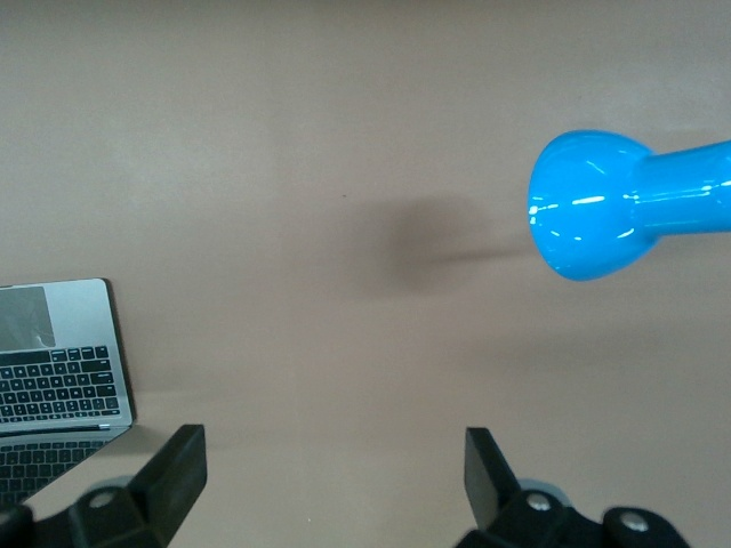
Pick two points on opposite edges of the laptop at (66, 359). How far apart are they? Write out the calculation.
Real size ≈ 23.7 cm
Endpoints: (66, 281), (66, 470)
Size in the image = 470 − 281 = 189 px
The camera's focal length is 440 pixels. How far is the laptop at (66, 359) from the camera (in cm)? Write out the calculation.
Distance from the camera = focal length × real size ÷ size in the image = 440 × 23.7 ÷ 189 = 55.2 cm
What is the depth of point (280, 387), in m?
0.606
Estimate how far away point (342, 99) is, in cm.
54.1
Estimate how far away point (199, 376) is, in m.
0.607
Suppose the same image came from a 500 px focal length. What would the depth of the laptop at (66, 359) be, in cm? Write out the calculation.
Distance from the camera = focal length × real size ÷ size in the image = 500 × 23.7 ÷ 189 = 62.7 cm
